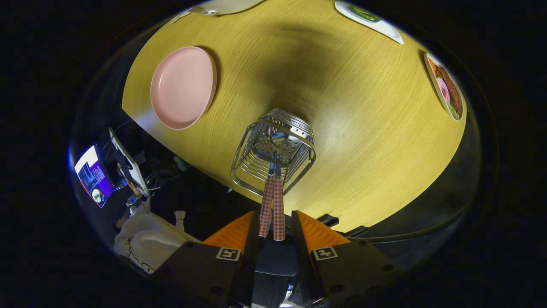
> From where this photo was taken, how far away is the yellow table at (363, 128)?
191 mm
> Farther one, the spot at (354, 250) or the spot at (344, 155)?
the spot at (344, 155)
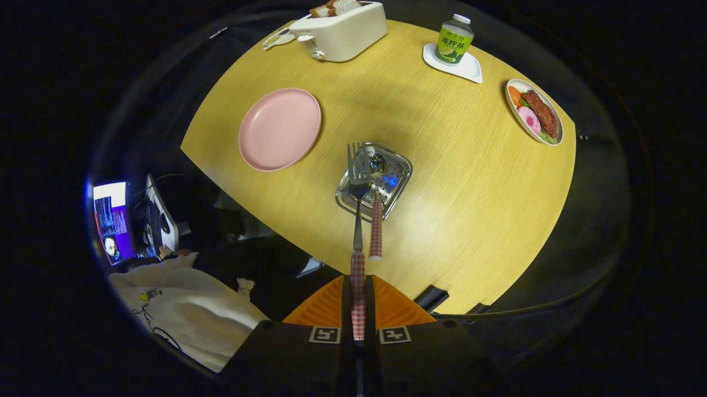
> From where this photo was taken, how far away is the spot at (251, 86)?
351 mm
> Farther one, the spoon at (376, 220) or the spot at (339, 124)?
the spot at (339, 124)
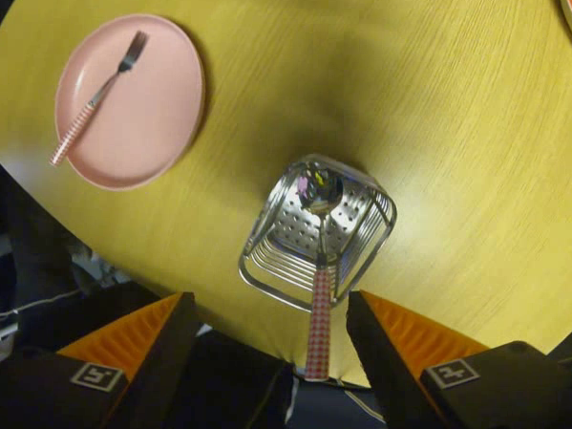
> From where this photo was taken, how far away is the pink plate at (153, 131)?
281 mm
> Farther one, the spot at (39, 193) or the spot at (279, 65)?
the spot at (39, 193)
